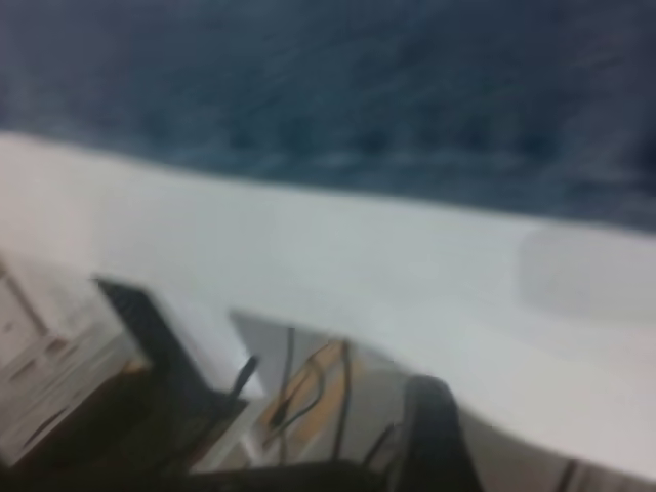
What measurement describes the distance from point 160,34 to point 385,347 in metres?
0.108

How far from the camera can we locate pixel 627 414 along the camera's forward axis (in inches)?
6.02

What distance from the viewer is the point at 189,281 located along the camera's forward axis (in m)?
0.234

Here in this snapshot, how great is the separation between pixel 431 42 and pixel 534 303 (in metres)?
0.067

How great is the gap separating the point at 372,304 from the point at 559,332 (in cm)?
5.3

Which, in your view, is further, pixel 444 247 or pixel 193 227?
pixel 193 227

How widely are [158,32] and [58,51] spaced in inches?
1.76

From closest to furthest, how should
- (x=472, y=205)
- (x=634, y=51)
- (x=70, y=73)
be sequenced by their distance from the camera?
(x=634, y=51)
(x=472, y=205)
(x=70, y=73)

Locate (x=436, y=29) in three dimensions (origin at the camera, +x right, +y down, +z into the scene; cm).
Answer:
(2.1, -4.1, 11.6)

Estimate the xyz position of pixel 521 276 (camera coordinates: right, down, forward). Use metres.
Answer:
(0.046, 0.006, 0.146)

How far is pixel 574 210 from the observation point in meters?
0.123

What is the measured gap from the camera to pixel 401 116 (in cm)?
13.1

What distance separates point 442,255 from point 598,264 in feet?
0.120

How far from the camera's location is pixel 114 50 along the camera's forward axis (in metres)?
0.168

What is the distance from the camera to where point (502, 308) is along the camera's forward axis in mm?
154

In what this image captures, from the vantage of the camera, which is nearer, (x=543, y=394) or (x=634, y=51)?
(x=634, y=51)

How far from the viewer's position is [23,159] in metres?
0.249

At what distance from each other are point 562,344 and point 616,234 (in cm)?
3.6

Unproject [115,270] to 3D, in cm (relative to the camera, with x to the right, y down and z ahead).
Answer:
(-8.7, 0.8, 26.2)

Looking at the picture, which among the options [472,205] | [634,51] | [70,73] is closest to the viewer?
[634,51]

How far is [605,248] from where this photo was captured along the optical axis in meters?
0.129

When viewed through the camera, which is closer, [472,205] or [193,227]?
[472,205]

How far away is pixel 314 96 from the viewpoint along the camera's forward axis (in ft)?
0.462
